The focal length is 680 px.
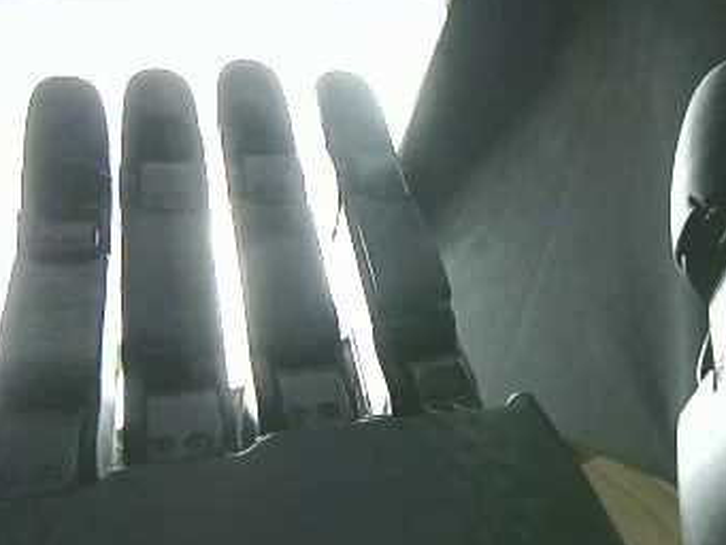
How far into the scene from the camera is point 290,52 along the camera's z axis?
25.71 inches

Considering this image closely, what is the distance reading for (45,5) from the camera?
0.55m

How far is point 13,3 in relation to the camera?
54.3 centimetres

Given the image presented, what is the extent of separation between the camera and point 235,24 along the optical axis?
61.8 cm

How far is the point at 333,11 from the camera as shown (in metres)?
0.65

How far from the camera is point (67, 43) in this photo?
1.888 feet

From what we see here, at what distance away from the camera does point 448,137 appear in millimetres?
800
